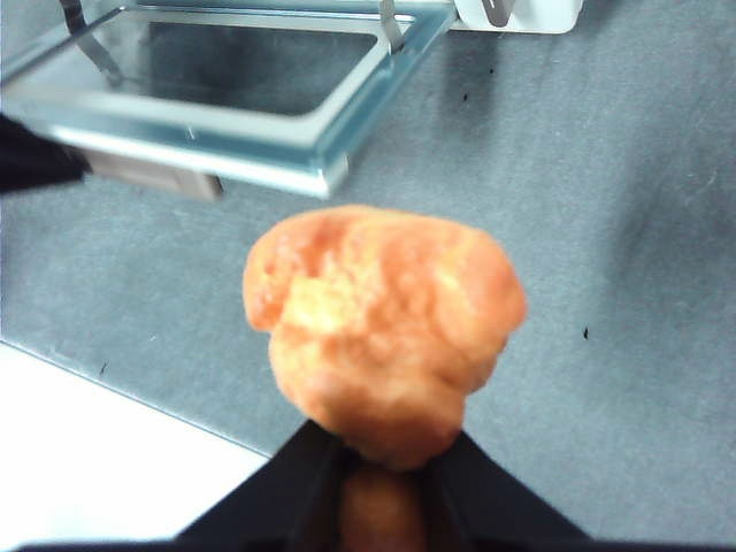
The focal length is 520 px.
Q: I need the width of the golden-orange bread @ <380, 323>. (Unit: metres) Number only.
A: 0.05
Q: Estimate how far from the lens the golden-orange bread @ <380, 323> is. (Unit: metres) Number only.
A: 0.09
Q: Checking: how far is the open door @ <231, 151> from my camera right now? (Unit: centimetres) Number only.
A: 22
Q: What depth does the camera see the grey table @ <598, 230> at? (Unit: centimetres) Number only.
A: 29
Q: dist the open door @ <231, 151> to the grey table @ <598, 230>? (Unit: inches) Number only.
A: 8
